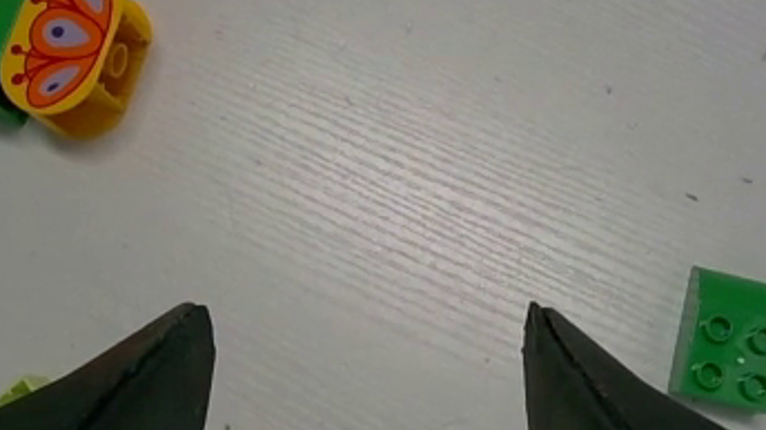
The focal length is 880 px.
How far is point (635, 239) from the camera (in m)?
0.326
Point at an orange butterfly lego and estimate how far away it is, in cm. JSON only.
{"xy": [70, 27], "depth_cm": 32.2}
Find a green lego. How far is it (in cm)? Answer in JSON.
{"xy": [738, 317], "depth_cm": 29.9}
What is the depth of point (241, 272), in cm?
33.1
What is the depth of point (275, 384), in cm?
32.2
